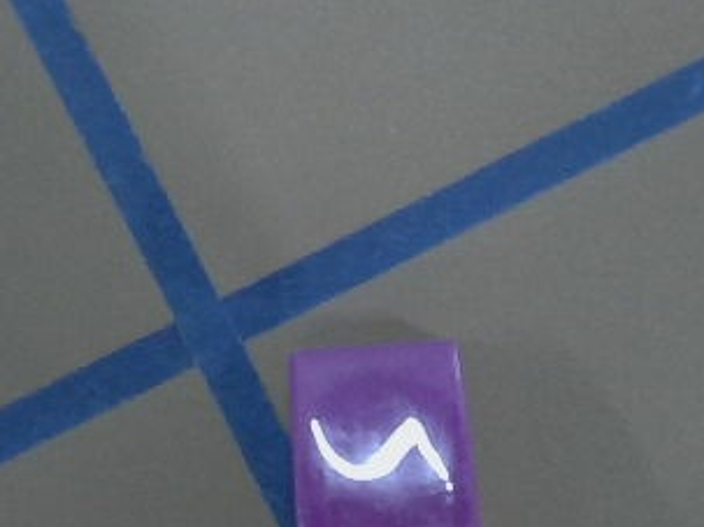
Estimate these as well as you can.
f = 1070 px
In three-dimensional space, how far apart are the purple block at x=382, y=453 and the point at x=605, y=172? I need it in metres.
Approx. 0.075 metres.

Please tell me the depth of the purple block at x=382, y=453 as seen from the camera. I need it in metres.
Approx. 0.184 metres.

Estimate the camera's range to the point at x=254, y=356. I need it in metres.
Approx. 0.214 metres.

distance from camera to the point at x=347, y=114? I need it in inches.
Approx. 8.5 inches.

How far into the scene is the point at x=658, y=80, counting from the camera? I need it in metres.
Approx. 0.217 metres.

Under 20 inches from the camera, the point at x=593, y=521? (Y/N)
Y.

